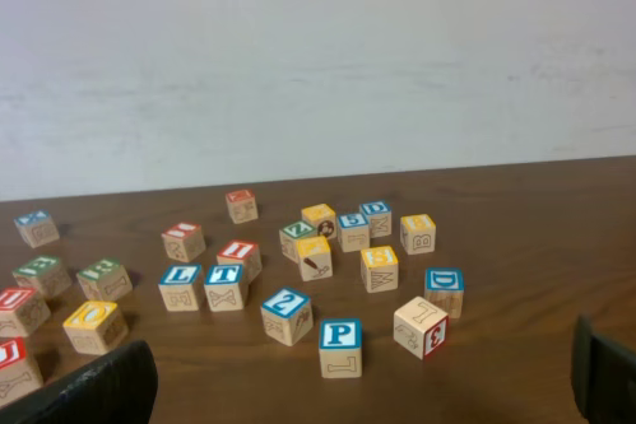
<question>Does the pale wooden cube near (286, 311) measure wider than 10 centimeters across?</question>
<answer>no</answer>
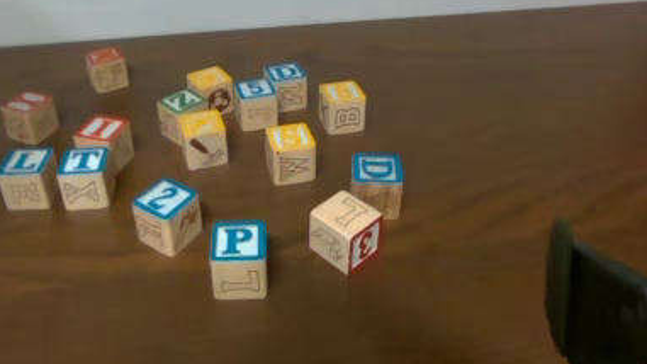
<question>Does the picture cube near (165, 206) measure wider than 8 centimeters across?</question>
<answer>no</answer>
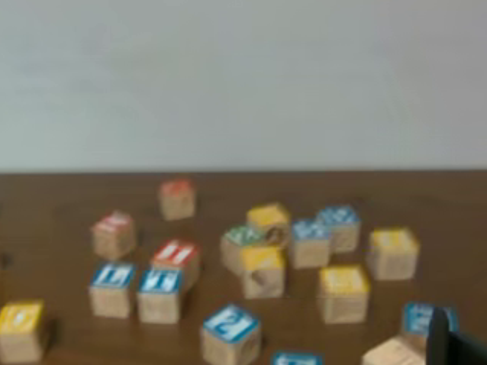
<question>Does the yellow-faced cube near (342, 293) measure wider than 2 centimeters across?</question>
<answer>yes</answer>
